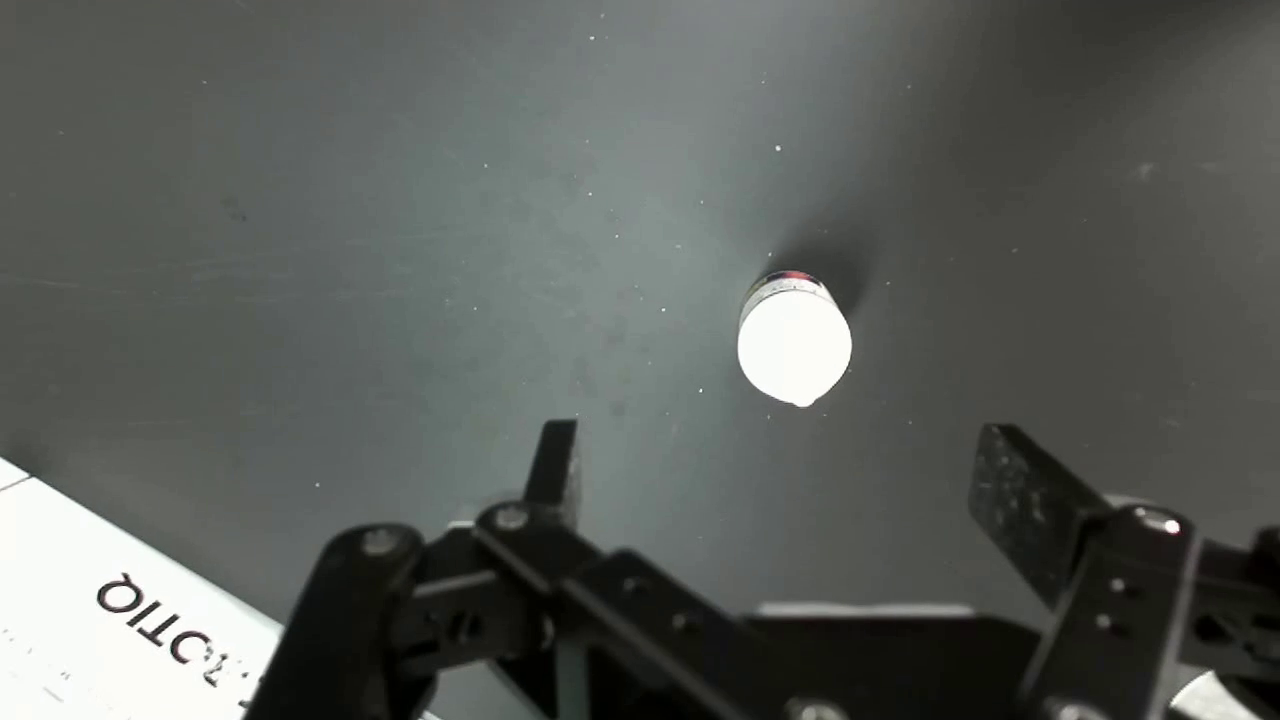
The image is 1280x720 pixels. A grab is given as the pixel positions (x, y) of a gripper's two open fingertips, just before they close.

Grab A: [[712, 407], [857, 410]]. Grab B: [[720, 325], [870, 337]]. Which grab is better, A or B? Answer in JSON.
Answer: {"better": "B", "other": "slips"}

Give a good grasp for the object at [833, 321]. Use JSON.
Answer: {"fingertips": [[720, 354], [867, 321]]}

